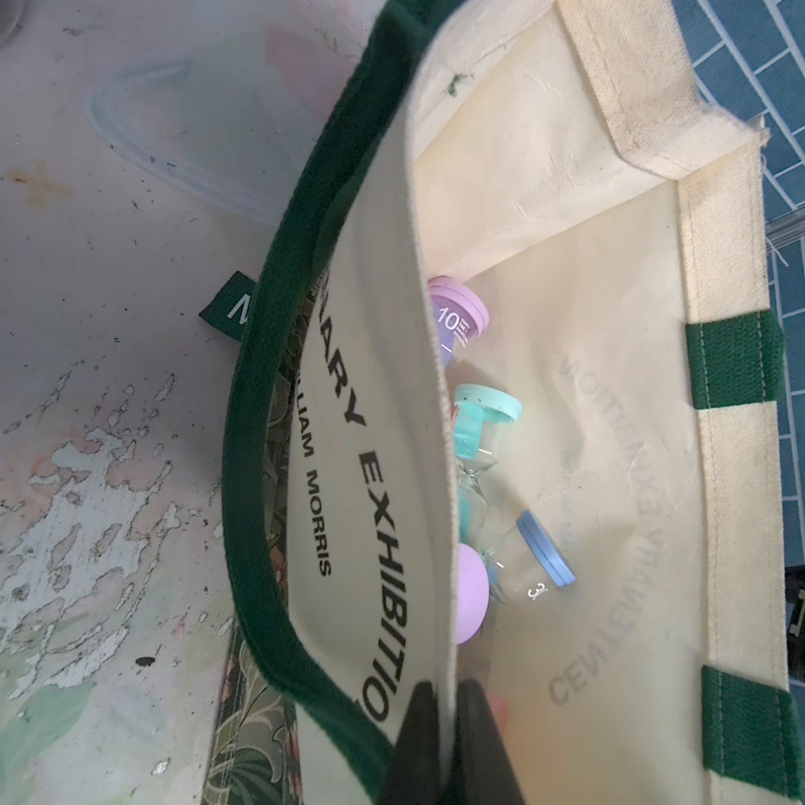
What's the remaining forward stroke to the canvas bag at (606, 361) in inches? -> approximately 7 inches
Figure out whether the canvas bag at (606, 361) lies left or right of the hand. -> right
